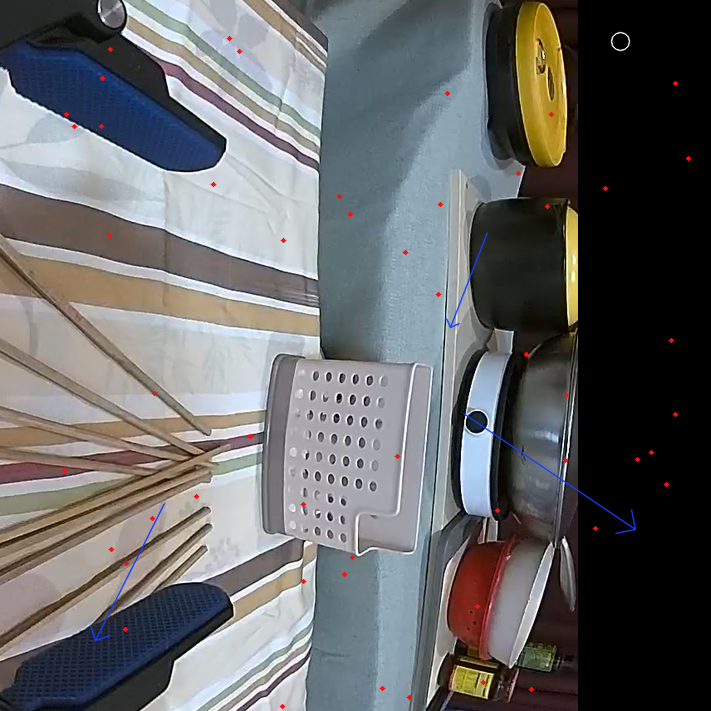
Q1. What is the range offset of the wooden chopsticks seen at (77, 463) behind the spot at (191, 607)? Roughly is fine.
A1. 21 cm

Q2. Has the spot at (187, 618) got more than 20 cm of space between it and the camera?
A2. No

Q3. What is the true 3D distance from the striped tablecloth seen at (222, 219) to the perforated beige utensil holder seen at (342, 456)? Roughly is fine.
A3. 24 cm

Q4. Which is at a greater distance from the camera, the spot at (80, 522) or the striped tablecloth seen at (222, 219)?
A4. The striped tablecloth seen at (222, 219)

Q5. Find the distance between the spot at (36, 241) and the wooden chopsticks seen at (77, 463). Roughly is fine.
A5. 14 cm

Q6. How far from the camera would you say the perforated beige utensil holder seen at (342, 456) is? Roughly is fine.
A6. 46 cm

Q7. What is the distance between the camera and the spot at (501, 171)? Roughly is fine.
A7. 82 cm

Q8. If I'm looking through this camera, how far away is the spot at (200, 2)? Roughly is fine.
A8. 37 cm

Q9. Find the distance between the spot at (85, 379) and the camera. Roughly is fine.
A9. 33 cm

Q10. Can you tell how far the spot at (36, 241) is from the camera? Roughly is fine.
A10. 28 cm

